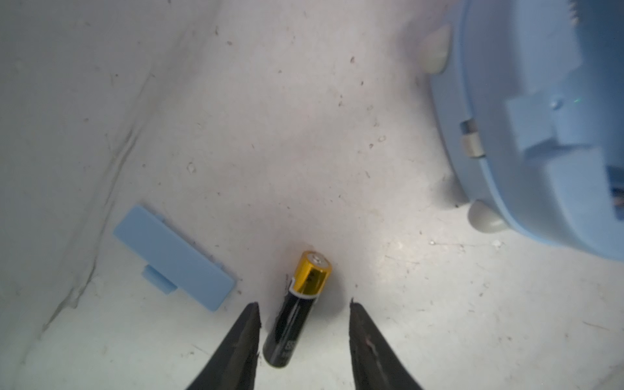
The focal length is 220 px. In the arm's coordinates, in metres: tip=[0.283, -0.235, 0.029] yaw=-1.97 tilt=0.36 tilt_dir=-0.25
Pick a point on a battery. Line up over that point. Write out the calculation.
Battery: pixel (313, 271)
Where the gripper would land: (306, 316)
Error right in the image: about 0.002 m
Error up in the image: about 0.020 m
Image right, in the arm's axes = (cos(yaw), sin(yaw)) = (cos(-1.97), sin(-1.97)) = (-0.389, -0.921)
Image up, in the arm's axes = (-sin(yaw), cos(yaw)) = (0.921, -0.389)
Move = error right * image right + error up * image up = 0.002 * (-0.389, -0.921) + 0.020 * (0.921, -0.389) = (0.018, -0.010) m
New position = tip + move = (0.283, -0.235) + (0.018, -0.010) = (0.301, -0.245) m
Distance to move = sqrt(0.018^2 + (-0.010)^2) = 0.021 m
Lined up before the move (within 0.02 m)? 0.021 >= 0.02, so no
